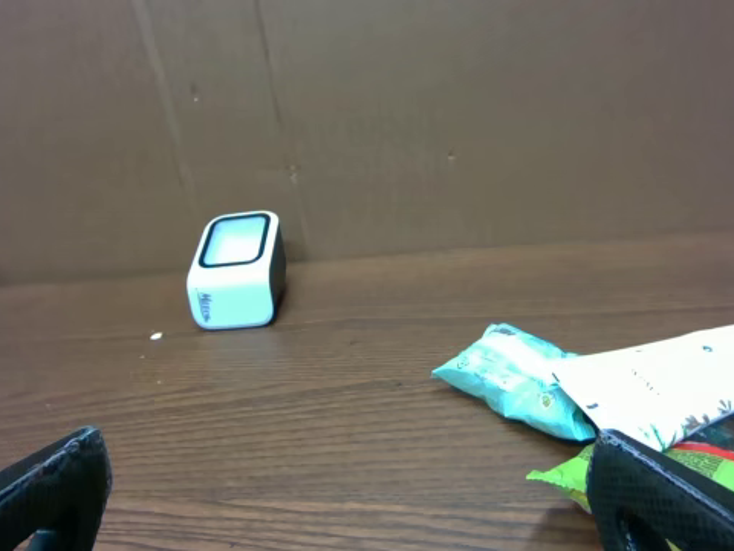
Q1. Compute the depth of the surface at (618, 156) in camera coordinates.
A1. 554 mm.

Q2. What depth does the camera see the surface at (447, 143) at?
A2. 571 mm.

Q3. Depth of the surface at (37, 123) from the viewer?
A3. 623 mm.

Q4. What's the distance from my viewpoint to the surface at (516, 452)?
A4. 325 mm.

Q5. Which of the surface at (317, 55) or the surface at (370, 372) is the shorter distance from the camera?
A5. The surface at (370, 372).

Q6. What distance separates the surface at (675, 121) from the camera?
A6. 531 mm.

